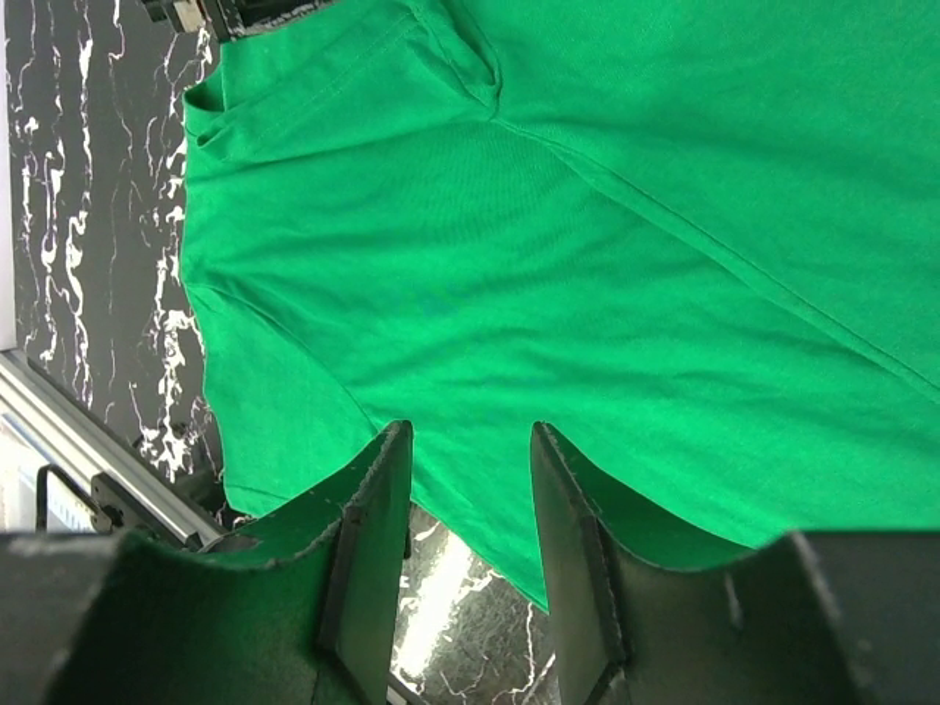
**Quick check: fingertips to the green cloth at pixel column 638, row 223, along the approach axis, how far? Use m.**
0.118

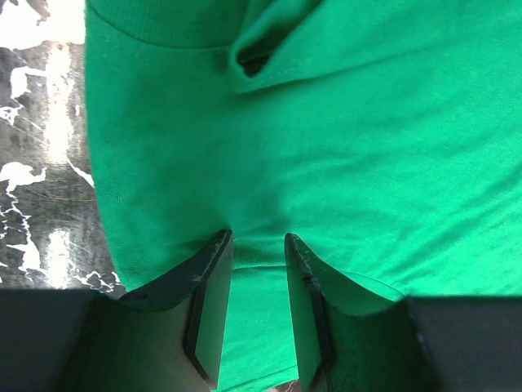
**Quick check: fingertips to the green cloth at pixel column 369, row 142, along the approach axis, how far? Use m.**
0.027

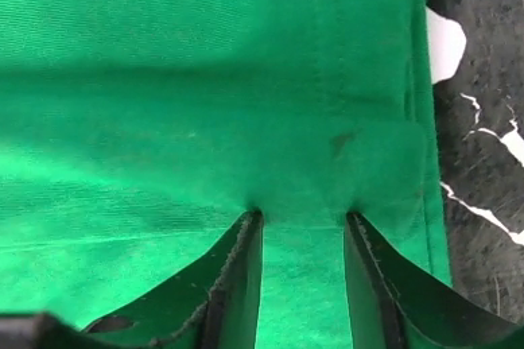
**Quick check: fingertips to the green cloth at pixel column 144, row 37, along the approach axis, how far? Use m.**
0.025

